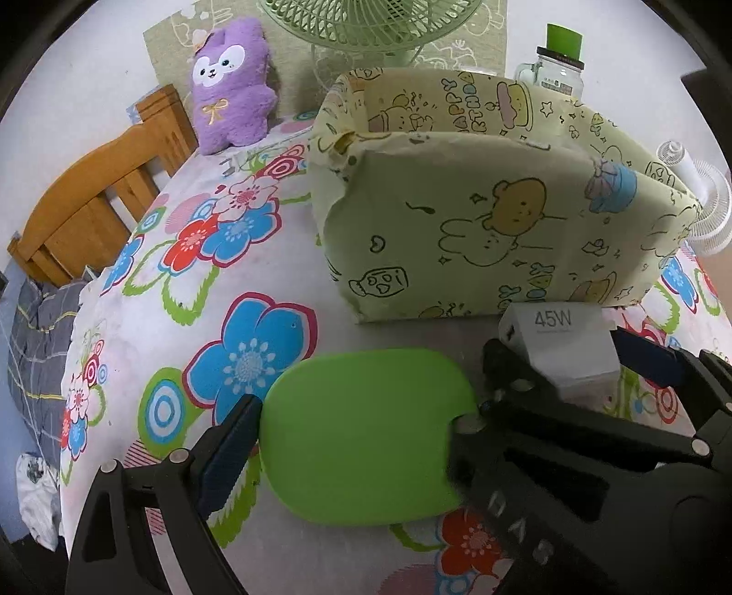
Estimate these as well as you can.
In this image, the flowered tablecloth seen at x=137, y=321 is behind the flat green case seen at x=366, y=435 by roughly 7.3 cm.
The estimated depth of pixel x=282, y=215 from the camera is 21.1 cm.
In terms of distance to the camera, between pixel x=512, y=124 and pixel x=208, y=128 the larger belongs to pixel x=208, y=128.
Pixel x=245, y=525 has a depth from the camera of 9.0 cm.
